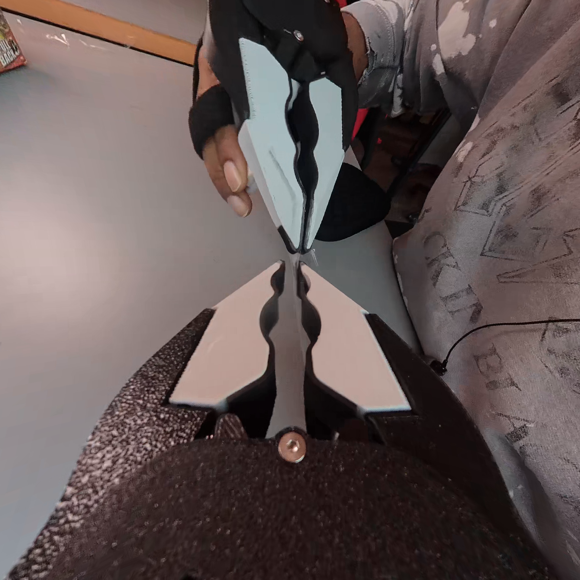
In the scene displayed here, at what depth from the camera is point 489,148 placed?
0.22m

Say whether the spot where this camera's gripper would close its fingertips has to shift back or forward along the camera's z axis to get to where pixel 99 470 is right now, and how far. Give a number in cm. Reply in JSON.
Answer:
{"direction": "back", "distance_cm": 10.2}

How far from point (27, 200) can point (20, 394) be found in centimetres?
18.2

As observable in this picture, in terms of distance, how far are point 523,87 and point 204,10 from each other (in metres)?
0.70

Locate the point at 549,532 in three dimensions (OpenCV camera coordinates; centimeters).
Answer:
(19.4, 18.1, 18.2)

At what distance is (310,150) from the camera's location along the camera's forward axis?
0.435ft

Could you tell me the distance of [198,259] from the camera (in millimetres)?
248

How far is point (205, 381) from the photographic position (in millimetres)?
69

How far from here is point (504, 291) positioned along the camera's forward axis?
20.7 centimetres

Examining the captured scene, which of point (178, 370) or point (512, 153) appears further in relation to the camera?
point (512, 153)

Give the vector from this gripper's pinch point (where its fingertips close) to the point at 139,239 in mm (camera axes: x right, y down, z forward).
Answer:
(-148, -35, 87)

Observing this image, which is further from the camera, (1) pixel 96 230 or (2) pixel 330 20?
(1) pixel 96 230

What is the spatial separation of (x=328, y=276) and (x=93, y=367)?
22.8cm

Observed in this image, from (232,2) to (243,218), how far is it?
0.19m

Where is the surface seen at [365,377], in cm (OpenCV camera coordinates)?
(2.2, 2.6, 7.1)

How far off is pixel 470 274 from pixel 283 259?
0.612ft

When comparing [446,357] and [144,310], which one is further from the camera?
[446,357]

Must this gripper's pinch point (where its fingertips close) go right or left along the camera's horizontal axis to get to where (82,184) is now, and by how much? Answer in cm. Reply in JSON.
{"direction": "left", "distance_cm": 21.7}

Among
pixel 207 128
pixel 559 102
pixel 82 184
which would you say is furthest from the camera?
pixel 82 184

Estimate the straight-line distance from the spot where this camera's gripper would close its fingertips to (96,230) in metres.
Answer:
0.20

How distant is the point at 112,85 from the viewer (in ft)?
1.19

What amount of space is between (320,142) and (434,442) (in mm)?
140

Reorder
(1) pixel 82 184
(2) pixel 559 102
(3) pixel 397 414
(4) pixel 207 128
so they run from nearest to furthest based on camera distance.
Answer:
1. (3) pixel 397 414
2. (4) pixel 207 128
3. (2) pixel 559 102
4. (1) pixel 82 184

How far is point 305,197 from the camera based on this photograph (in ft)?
0.41

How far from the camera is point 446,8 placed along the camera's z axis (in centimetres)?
25.2

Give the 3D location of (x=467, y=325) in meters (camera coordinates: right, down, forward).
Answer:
(0.168, 0.034, 0.230)

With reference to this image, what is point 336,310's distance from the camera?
9.7 centimetres
